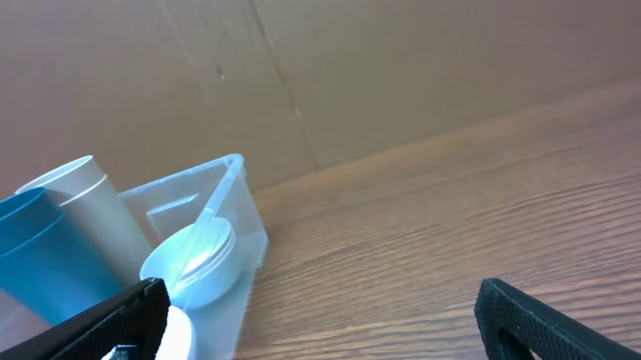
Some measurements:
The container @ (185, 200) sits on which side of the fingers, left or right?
left

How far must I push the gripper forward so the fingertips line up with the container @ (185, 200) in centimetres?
35.8cm

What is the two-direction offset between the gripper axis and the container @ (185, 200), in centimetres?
20.1cm left; 16.2cm down

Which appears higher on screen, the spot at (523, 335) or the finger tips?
the finger tips

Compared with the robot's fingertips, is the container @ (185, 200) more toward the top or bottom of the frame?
top

